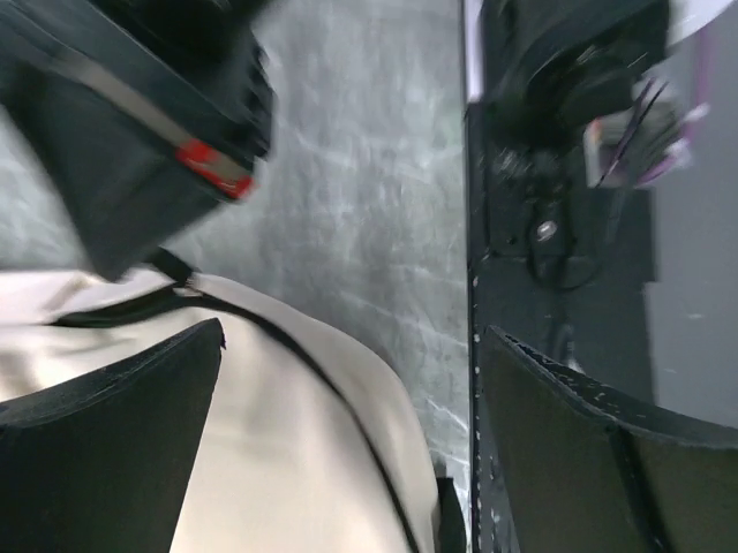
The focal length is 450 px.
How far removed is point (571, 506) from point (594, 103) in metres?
0.201

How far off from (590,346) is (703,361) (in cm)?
7.2

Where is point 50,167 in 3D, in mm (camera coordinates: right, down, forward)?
(-99, -35, 140)

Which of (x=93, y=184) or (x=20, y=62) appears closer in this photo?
(x=20, y=62)

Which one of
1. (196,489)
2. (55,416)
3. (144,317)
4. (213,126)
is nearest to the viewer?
(55,416)

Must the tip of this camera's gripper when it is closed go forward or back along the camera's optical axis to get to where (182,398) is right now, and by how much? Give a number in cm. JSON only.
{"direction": "back", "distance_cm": 3.2}

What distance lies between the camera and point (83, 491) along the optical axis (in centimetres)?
7.7

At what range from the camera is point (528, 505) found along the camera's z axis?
0.102 meters

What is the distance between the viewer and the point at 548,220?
306mm

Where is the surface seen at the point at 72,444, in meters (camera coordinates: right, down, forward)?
(-0.049, 0.027, 0.074)

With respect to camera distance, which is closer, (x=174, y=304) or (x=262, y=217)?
(x=174, y=304)

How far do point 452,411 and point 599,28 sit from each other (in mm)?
223

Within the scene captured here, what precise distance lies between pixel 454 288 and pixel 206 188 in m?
0.212

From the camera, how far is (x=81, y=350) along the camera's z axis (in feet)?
0.681

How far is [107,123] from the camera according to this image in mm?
132

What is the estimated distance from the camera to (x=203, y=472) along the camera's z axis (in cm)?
20.1

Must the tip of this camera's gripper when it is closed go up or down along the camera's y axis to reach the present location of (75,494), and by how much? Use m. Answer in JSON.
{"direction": "down", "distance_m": 0.019}

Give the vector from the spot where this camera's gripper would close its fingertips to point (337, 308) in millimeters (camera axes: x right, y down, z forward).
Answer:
(-15, 2, 161)

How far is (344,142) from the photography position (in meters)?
0.331

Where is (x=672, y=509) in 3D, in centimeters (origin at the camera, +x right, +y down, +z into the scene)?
(3.9, 2.9, 5.7)

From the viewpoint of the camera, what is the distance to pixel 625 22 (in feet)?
0.604

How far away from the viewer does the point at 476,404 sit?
0.964ft

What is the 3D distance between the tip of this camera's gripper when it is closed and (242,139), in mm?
68

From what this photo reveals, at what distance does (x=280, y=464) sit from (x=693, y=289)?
0.283m

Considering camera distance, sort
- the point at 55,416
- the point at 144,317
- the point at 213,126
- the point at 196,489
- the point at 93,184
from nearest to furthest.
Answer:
the point at 55,416
the point at 213,126
the point at 93,184
the point at 196,489
the point at 144,317

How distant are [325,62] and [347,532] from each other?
315 mm

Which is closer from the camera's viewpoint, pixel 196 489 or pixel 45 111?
pixel 45 111
